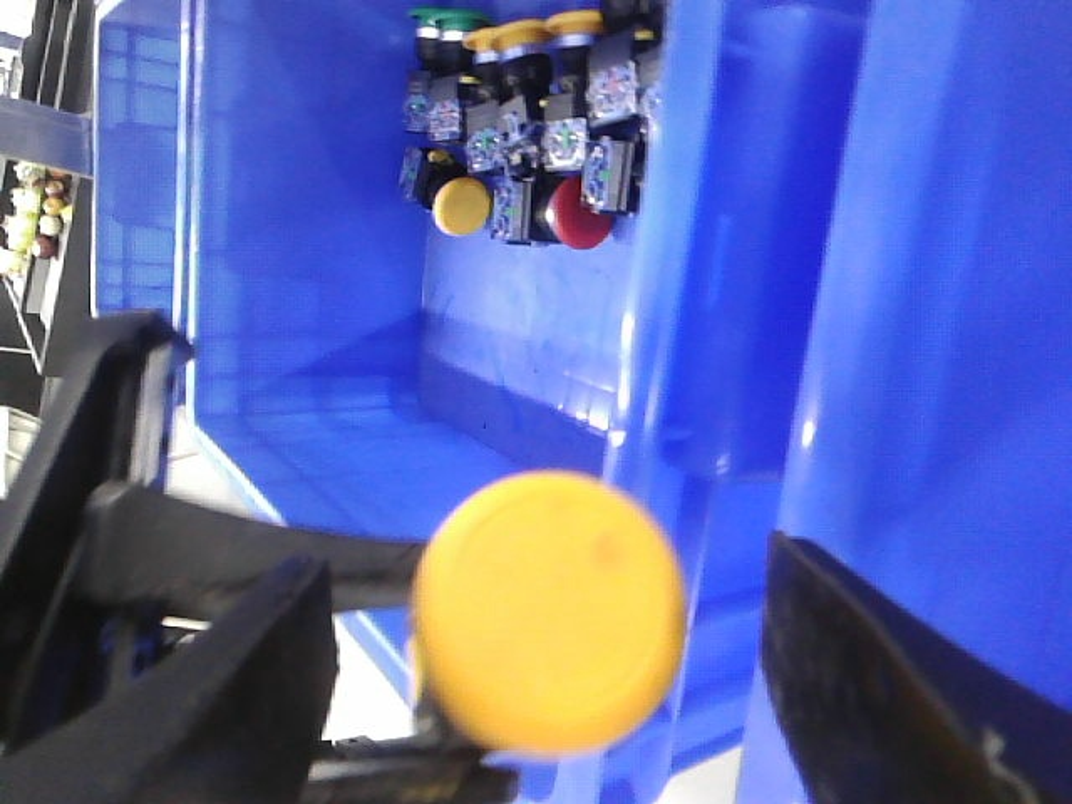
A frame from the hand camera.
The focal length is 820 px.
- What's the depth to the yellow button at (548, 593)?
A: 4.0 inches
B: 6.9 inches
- A: 4.0 inches
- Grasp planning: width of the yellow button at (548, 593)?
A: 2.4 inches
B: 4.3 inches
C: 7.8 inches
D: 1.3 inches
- D: 1.3 inches
